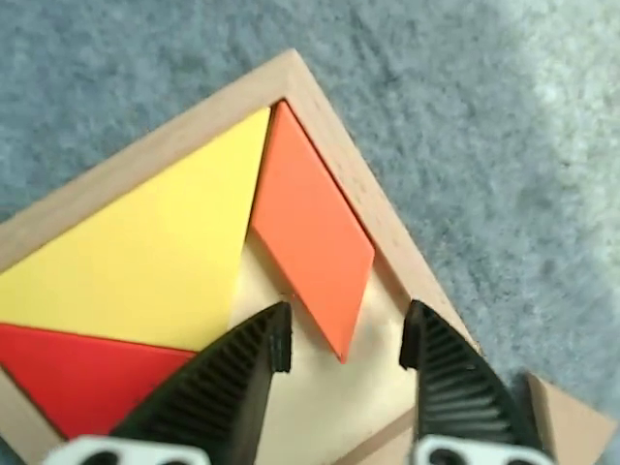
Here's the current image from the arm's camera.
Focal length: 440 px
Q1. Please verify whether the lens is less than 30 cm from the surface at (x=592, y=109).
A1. Yes.

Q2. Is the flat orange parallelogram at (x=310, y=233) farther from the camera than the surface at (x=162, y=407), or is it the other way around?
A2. flat orange parallelogram at (x=310, y=233)

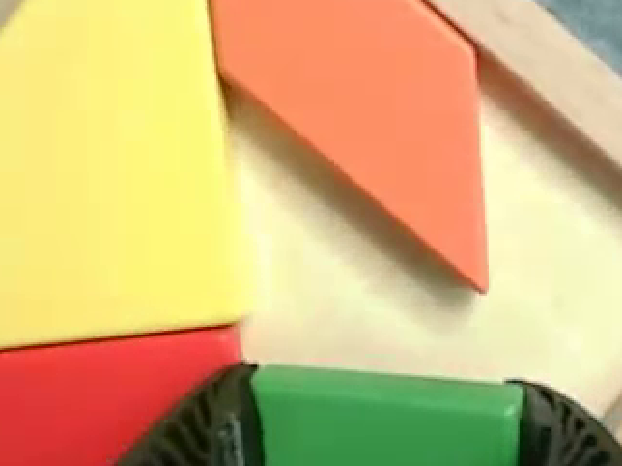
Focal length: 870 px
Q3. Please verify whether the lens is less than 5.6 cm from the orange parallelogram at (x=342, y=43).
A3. No.

